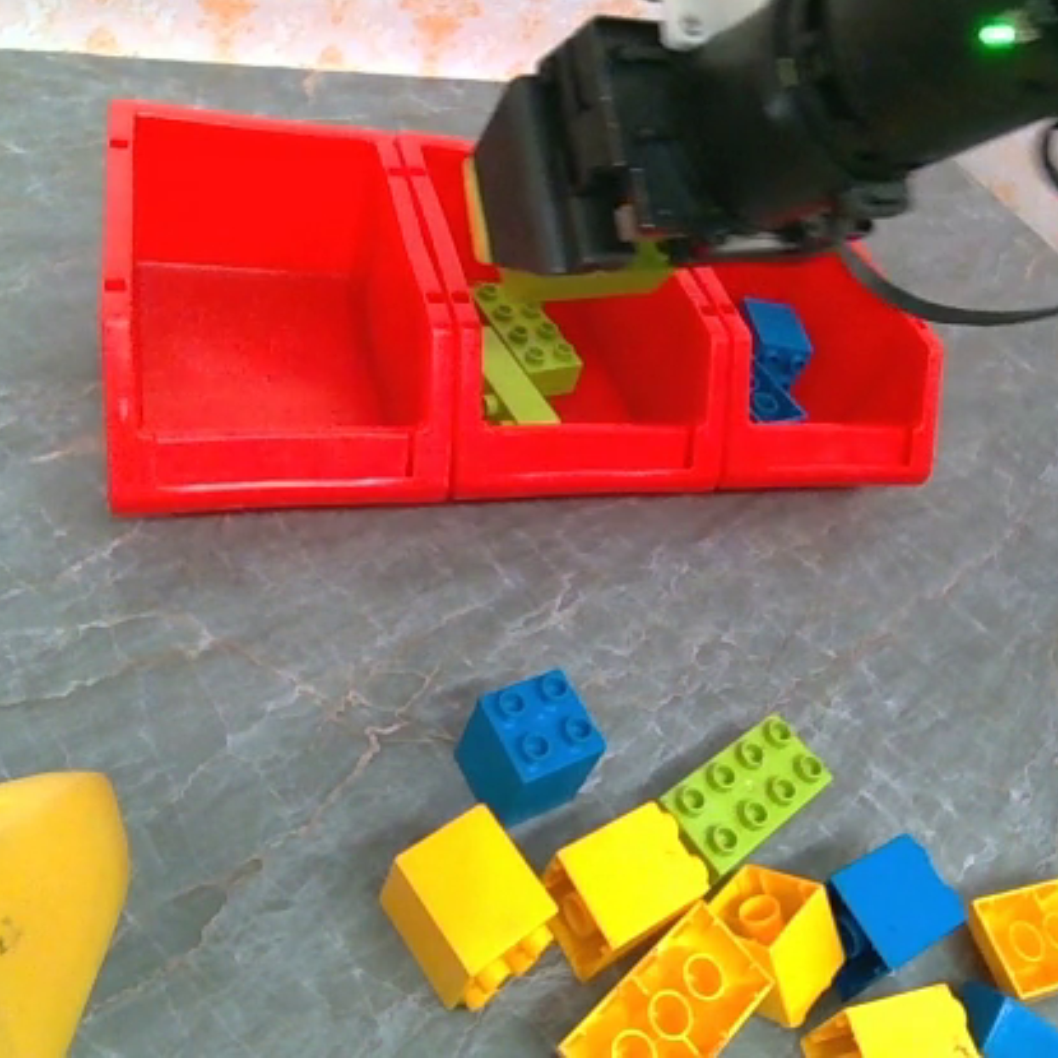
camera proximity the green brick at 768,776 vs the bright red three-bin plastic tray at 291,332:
The green brick
